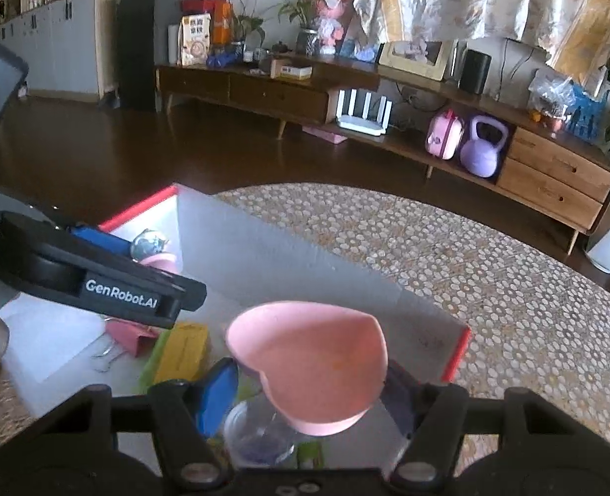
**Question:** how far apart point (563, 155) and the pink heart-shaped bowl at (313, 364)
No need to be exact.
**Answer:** 156 cm

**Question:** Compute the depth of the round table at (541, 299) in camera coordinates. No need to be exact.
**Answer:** 41 cm

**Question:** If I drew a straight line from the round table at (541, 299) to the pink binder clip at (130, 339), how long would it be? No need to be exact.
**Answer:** 48 cm

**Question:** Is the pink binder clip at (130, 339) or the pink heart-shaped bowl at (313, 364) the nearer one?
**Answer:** The pink heart-shaped bowl

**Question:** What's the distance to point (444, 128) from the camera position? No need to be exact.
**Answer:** 144 cm

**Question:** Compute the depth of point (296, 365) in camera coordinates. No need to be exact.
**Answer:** 14 cm

